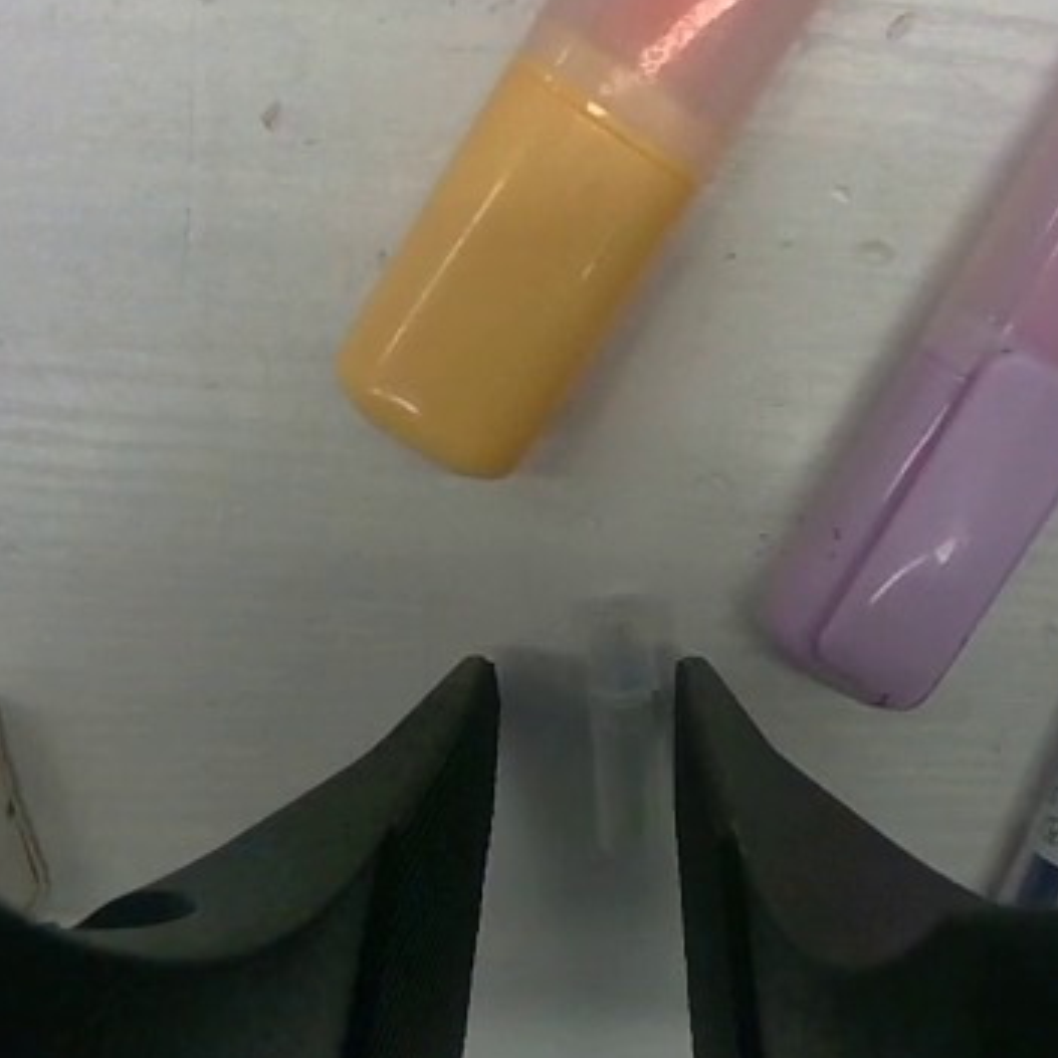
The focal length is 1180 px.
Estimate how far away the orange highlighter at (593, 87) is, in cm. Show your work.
Actual size ≈ 2.3 cm
Endpoints: (523, 43), (713, 164)
Size in the image = √((713 - 523)² + (164 - 43)²) = 225 px
Distance from the camera = focal length · actual size / size in the image = 1180 · 2.3 / 225 = 12.1 cm
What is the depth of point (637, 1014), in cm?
16.7
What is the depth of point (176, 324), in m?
0.14
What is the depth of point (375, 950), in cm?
8.2
